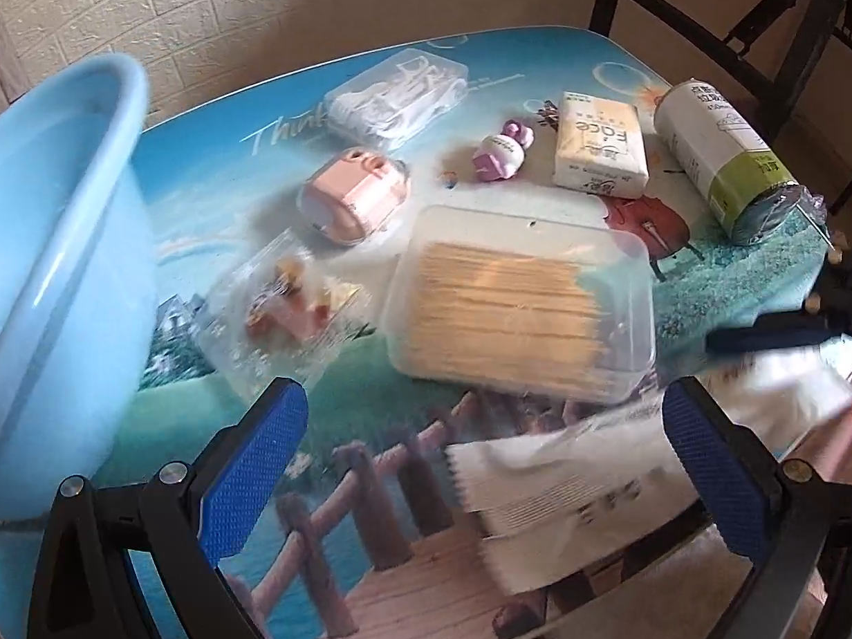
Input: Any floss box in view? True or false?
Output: True
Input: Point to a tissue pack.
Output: column 600, row 145
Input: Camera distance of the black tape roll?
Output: No black tape roll in view, so I can't say.
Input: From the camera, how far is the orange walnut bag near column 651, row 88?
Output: This photo doesn't show any orange walnut bag.
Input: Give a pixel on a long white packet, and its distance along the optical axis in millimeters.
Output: column 569, row 487, 131 millimetres
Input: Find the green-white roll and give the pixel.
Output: column 728, row 155
